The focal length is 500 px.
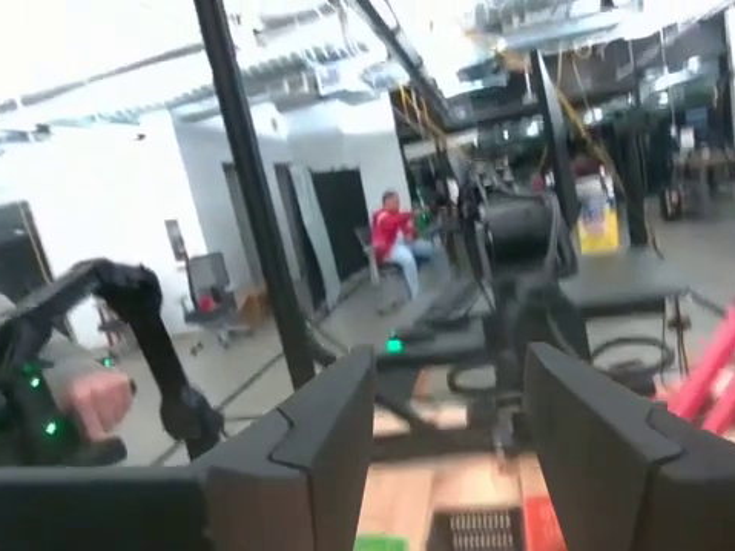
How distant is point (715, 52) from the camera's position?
4929 millimetres

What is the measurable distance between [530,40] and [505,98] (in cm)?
64.3

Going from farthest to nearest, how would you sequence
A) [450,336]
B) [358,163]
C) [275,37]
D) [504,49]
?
[358,163]
[504,49]
[275,37]
[450,336]

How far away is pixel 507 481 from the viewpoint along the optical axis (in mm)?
727

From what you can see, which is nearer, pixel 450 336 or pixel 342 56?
pixel 450 336

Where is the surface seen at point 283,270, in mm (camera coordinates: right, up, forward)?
(-136, 7, 827)

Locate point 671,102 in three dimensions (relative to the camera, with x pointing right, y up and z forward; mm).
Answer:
(3398, 1939, 5289)

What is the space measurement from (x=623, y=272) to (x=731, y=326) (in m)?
0.995

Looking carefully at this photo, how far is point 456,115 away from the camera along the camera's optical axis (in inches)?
217.86

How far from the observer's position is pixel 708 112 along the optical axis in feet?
16.745

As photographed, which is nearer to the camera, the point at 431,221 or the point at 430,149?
the point at 431,221

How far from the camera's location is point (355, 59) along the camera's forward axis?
522.5 cm

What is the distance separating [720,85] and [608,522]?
6483 mm

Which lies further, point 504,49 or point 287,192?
point 287,192

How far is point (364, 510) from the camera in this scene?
0.748 m

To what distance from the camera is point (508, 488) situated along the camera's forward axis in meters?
0.710

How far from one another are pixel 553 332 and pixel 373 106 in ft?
18.820

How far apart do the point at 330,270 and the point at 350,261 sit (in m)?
0.335

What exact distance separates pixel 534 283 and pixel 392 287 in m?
5.061

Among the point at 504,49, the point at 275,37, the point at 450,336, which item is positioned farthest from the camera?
the point at 504,49

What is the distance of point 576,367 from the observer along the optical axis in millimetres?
88

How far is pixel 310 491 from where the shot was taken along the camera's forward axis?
5.8 centimetres

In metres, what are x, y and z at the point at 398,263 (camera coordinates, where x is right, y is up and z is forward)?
(0.321, 0.122, 5.027)
